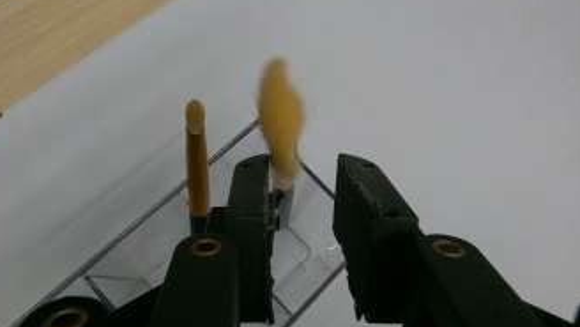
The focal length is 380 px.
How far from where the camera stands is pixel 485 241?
25.0cm

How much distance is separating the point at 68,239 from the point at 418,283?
201 millimetres

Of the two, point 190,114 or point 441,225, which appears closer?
point 190,114

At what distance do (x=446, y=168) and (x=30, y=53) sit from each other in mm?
296

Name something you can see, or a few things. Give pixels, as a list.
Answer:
- clear plastic holder [163, 243]

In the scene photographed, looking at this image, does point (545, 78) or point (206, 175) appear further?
point (545, 78)

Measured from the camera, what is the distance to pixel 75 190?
215 mm

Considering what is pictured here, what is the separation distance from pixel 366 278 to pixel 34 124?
226mm

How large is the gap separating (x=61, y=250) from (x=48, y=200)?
0.03 metres

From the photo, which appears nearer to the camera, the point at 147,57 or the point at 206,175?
the point at 206,175

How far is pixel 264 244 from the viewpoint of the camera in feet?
0.26

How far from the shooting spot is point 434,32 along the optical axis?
0.29m

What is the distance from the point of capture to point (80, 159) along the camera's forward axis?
0.724 ft

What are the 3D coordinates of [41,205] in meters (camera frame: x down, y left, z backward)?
(0.024, 0.142, -0.209)

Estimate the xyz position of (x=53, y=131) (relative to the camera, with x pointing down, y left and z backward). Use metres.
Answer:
(-0.019, 0.143, -0.223)

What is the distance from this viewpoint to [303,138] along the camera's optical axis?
25.0 centimetres

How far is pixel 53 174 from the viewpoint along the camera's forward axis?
216mm

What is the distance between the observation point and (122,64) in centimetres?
24.3
